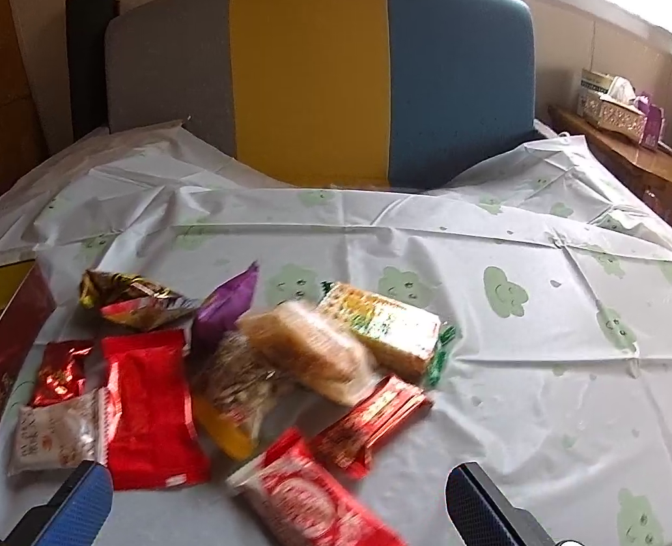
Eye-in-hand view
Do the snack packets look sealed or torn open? They look sealed
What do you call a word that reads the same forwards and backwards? A palindrome
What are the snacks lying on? A white cover with green cartoon shapes
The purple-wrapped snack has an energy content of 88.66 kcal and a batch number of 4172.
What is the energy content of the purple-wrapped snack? 88.66 kcal
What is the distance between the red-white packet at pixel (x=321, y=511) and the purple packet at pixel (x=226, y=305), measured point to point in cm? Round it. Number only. 13
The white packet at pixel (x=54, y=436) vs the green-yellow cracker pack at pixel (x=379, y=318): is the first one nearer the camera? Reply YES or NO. YES.
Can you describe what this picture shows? An assortment of wrapped snacks lies on a white patterned cover, with a grey, yellow and blue padded panel behind and gripper tips at the bottom edge.
